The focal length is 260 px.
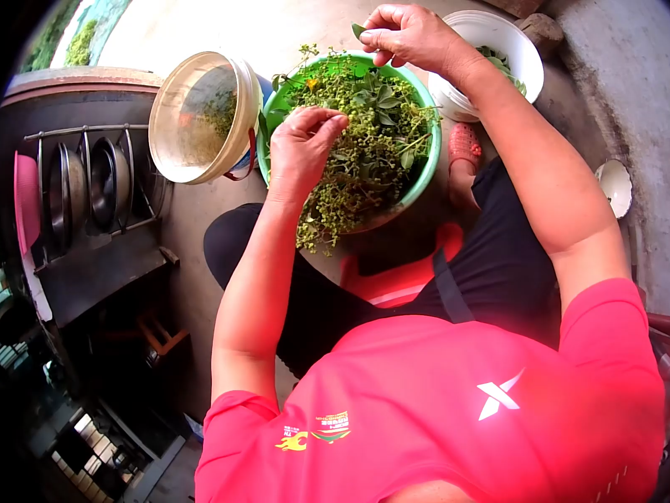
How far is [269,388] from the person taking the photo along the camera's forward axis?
265mm

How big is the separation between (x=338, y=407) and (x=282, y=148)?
0.271 m

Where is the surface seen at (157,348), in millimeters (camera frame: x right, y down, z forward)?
(-865, 447, 948)

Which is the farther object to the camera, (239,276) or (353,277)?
(353,277)

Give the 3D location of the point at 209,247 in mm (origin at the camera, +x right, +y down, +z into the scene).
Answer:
(-206, -7, 384)

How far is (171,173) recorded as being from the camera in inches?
19.73

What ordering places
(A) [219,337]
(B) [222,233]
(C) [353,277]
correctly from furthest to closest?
(C) [353,277] → (B) [222,233] → (A) [219,337]

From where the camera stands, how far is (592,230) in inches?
5.72

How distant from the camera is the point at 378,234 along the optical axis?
806 millimetres

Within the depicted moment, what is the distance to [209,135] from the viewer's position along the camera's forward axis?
655 mm

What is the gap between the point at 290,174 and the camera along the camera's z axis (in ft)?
0.873

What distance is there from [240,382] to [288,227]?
187 mm

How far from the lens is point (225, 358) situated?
0.881ft

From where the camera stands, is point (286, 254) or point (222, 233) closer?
point (286, 254)

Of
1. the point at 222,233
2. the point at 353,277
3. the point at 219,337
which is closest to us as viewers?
the point at 219,337

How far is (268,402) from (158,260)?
1049mm

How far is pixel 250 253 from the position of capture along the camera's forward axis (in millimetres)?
288

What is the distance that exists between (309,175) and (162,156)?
48.7 cm

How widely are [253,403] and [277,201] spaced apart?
0.218 m

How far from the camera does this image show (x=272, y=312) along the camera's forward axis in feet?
0.979

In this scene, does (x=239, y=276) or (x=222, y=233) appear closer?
(x=239, y=276)

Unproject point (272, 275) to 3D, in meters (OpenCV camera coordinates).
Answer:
(-0.072, 0.027, 0.289)

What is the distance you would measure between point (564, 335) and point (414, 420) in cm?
15.0
